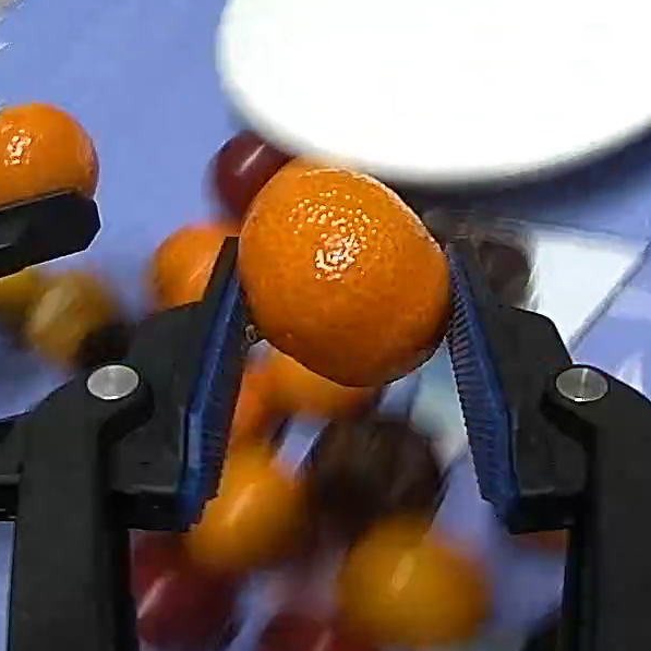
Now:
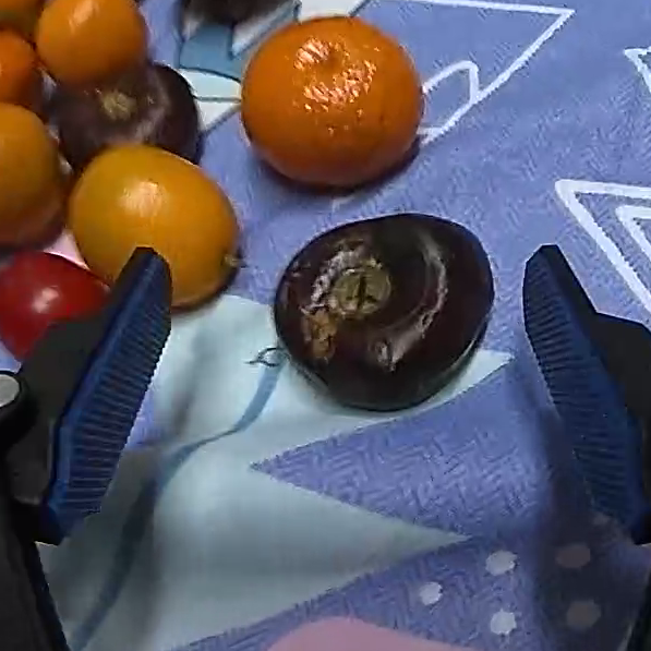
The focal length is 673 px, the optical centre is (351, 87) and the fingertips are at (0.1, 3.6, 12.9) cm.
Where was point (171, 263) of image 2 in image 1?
[432, 636]
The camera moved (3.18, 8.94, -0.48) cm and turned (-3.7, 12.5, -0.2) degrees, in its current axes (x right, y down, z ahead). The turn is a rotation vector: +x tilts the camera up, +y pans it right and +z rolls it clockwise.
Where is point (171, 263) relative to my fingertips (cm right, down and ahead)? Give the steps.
Same point in image 1: (432, 636)
Lens distortion: too large to triangulate
Estimated depth ~ 14.0 cm
Right of the camera ~ -3.9 cm
Down from the camera ~ 3.8 cm
From the fingertips = (right, down, depth) - fingertips = (-3.9, 3.8, 14.0) - (0.1, 3.6, 12.9) = (-4.0, 0.2, 1.1) cm
Is that point where the fingertips would close? maybe
